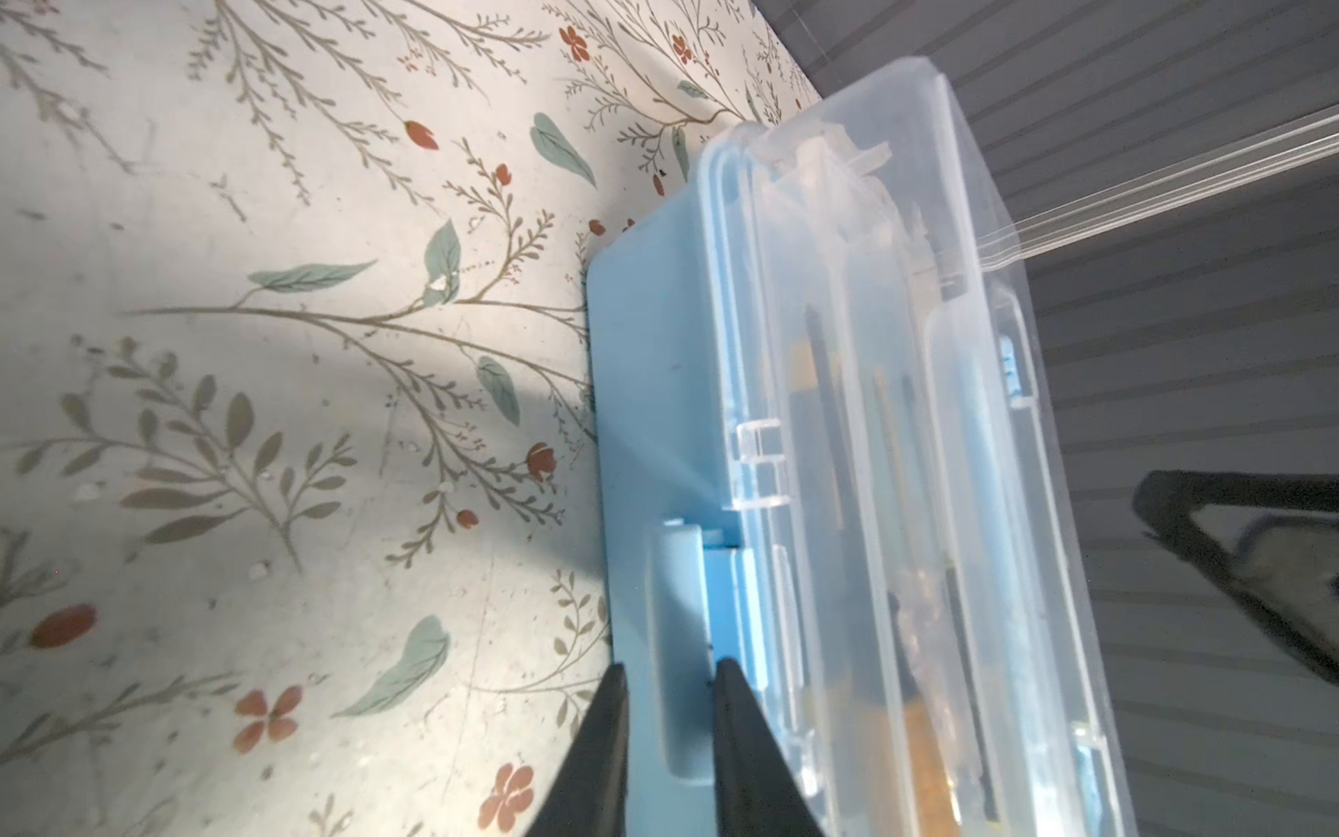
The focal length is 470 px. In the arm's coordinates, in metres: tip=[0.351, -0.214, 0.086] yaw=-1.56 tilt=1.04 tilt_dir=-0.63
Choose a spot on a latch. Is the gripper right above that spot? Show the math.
Latch: at (676, 616)
Where the gripper would land: (658, 689)
Error right in the image ≈ 0.003 m
Error up in the image ≈ 0.013 m
Image right, in the arm's axes = (cos(yaw), sin(yaw)) = (cos(-1.56), sin(-1.56)) = (0.011, -1.000)
Image up, in the arm's axes = (-sin(yaw), cos(yaw)) = (1.000, 0.011)
Move = error right × image right + error up × image up = 0.003 × (0.011, -1.000) + 0.013 × (1.000, 0.011) = (0.013, -0.003) m
Goal = tip + move = (0.351, -0.214) + (0.013, -0.003) = (0.364, -0.217) m
Distance to move = √(0.013² + (-0.003)²) = 0.013 m
Lined up (within 0.02 m)? 0.013 < 0.02, so yes
